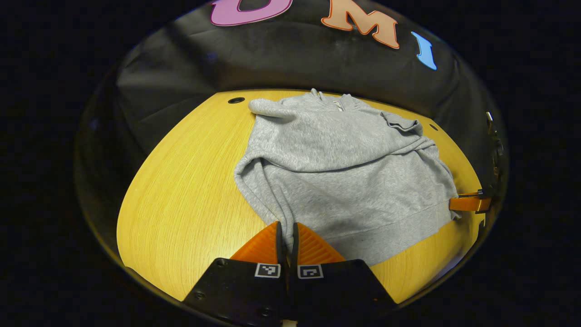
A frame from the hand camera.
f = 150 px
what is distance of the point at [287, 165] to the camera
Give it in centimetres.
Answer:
18.0 centimetres or so.
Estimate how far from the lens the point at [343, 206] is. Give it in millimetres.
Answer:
That's 146 millimetres.
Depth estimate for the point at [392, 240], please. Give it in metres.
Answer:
Roughly 0.112 metres from the viewpoint.
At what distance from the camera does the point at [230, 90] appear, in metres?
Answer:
0.443 metres or so.
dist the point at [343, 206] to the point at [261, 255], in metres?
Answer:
Roughly 0.104 metres in a straight line.
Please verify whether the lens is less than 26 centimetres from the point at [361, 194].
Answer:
yes
